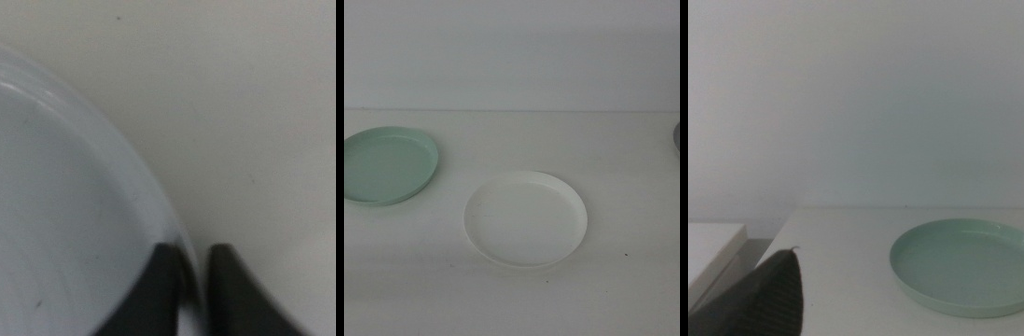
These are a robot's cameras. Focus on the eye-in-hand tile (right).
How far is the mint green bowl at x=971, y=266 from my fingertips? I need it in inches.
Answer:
about 16 in
